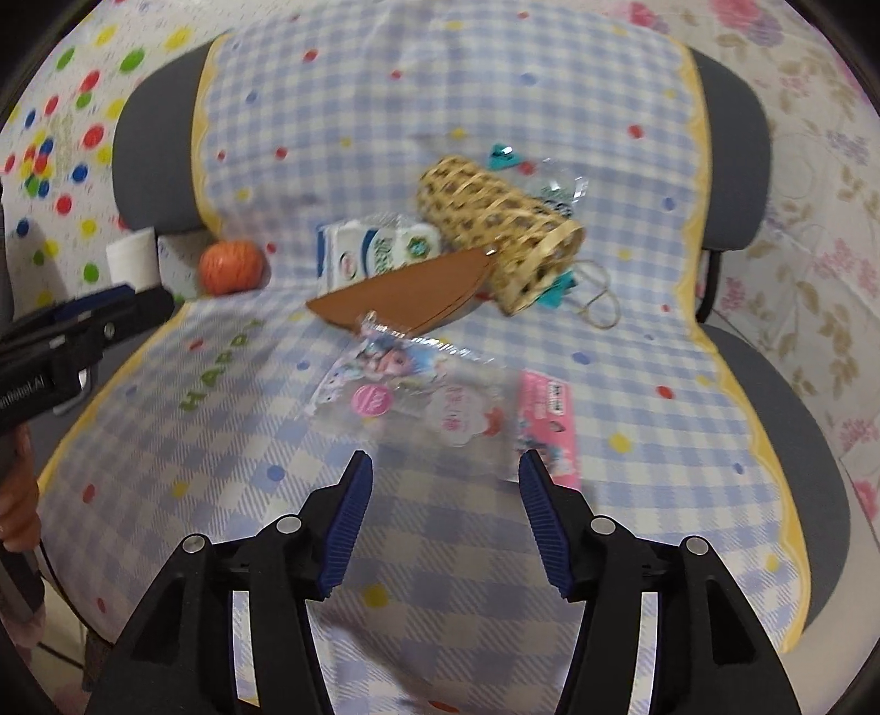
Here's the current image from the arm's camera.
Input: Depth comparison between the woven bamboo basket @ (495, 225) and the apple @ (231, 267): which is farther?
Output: apple
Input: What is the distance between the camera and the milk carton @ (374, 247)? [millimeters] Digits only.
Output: 263
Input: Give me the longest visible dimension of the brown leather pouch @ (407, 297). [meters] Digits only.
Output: 0.114
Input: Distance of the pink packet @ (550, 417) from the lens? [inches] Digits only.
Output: 7.5
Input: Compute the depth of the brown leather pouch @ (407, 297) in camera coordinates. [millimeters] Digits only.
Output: 230
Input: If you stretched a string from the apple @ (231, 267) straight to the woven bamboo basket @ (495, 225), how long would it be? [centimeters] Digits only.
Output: 28.0
